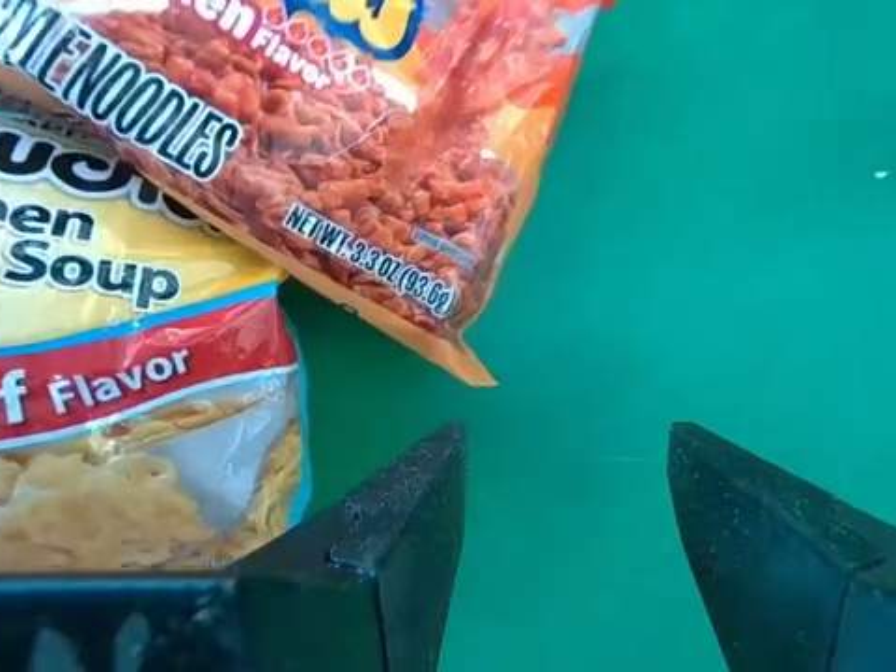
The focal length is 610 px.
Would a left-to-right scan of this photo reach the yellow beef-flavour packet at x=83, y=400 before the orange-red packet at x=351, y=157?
yes
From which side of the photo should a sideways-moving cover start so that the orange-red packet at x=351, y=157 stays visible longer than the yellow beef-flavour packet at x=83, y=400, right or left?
left
